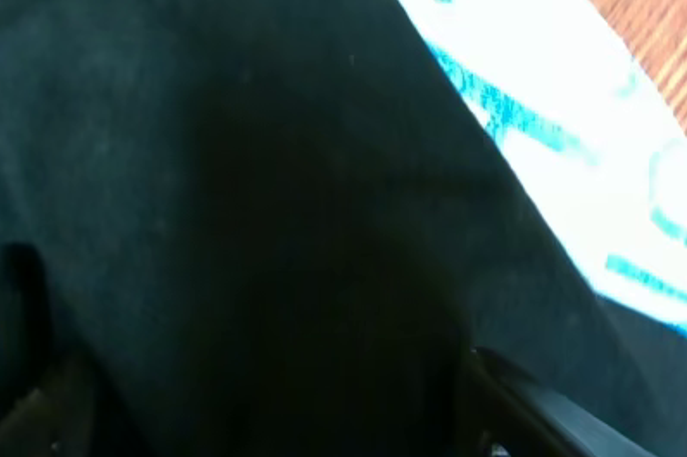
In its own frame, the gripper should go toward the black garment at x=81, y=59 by 3.2 cm left and 4.9 cm up.
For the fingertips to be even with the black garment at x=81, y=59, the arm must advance 2.2 cm.
